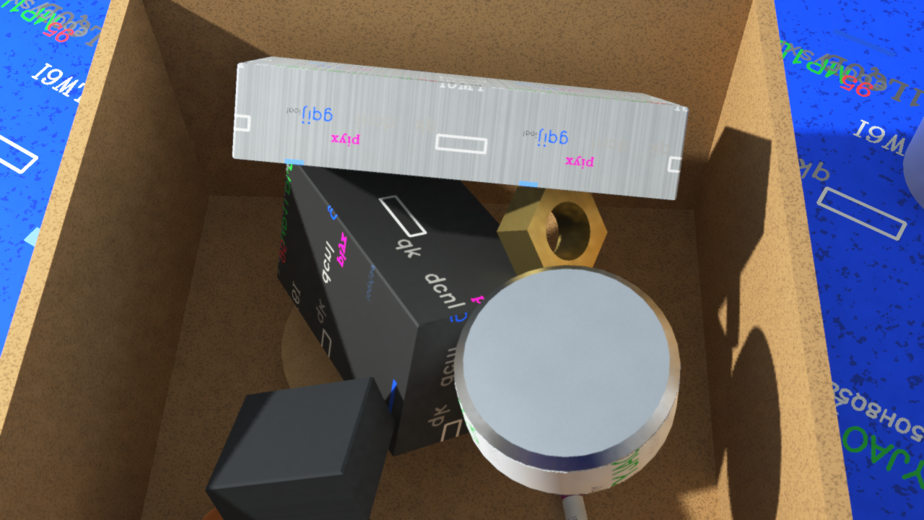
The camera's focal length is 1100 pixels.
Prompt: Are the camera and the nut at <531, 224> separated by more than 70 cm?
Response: no

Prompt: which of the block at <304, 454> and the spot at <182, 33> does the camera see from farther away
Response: the spot at <182, 33>

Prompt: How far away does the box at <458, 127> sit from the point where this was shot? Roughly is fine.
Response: roughly 43 cm

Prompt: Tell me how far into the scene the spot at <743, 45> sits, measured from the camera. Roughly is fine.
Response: roughly 52 cm

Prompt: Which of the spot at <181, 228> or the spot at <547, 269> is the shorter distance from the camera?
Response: the spot at <547, 269>

